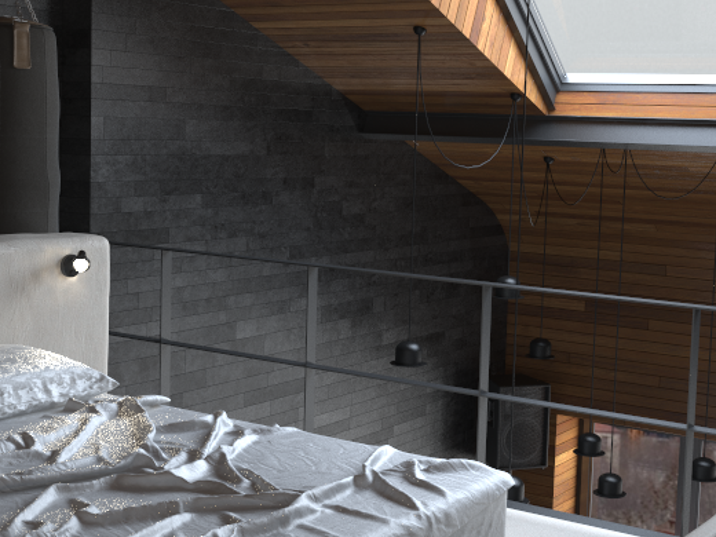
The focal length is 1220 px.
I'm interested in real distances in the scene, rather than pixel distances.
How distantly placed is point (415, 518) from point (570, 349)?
23.7 ft

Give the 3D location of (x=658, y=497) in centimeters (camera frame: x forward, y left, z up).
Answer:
(1015, -252, -192)

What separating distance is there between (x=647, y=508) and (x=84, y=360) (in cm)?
676

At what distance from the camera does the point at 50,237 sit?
14.9 ft

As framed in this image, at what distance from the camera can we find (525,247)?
10.1m

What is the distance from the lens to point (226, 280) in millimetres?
7321

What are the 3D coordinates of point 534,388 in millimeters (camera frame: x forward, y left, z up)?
(9703, -1413, -961)

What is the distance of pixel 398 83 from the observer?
7.64 meters

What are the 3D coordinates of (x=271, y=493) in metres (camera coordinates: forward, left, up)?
(2.98, 0.21, -0.54)

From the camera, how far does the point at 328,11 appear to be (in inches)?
268

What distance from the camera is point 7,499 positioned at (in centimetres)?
301

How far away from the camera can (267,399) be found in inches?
305

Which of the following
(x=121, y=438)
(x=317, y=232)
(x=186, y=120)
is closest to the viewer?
(x=121, y=438)

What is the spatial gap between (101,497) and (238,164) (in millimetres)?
4443

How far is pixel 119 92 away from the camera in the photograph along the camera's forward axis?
255 inches

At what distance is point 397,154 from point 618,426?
3.30m

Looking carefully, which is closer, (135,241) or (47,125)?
(47,125)

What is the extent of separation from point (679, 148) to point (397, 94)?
6.11ft

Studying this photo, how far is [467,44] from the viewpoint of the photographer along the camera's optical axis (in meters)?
6.77

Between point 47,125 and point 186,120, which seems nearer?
point 47,125

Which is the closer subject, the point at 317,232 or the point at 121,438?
the point at 121,438

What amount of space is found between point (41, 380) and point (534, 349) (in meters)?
5.05

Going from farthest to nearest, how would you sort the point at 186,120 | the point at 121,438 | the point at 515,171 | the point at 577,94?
the point at 515,171 → the point at 577,94 → the point at 186,120 → the point at 121,438
